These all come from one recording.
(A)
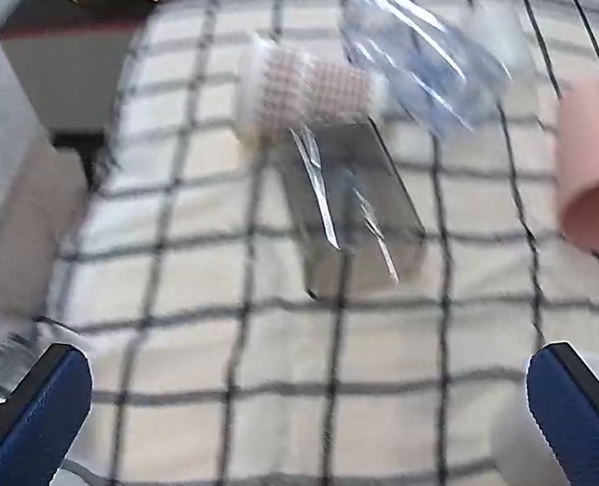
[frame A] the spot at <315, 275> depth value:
310 millimeters
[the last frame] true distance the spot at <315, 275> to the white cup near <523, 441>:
151 millimeters
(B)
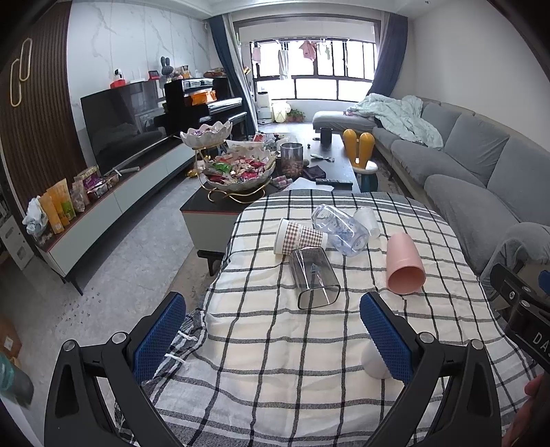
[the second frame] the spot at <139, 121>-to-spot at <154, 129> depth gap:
249 millimeters
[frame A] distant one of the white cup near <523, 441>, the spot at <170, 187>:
the spot at <170, 187>
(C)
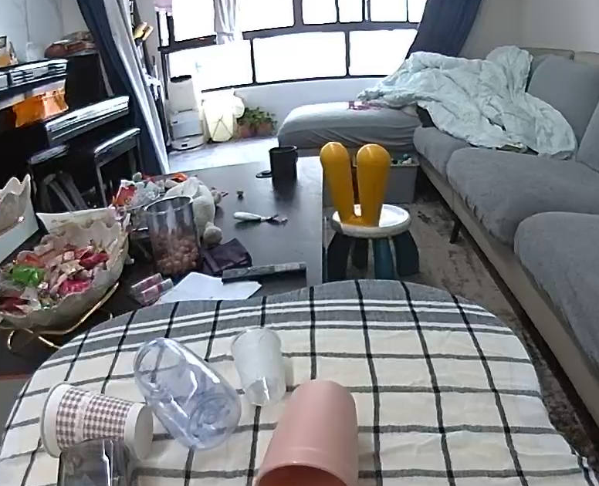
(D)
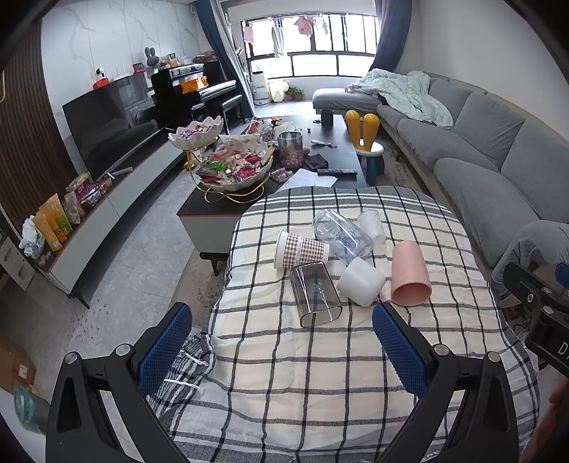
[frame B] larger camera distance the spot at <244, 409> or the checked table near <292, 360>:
the checked table near <292, 360>
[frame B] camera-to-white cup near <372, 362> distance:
222 millimeters
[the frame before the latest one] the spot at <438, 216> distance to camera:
2216 millimeters
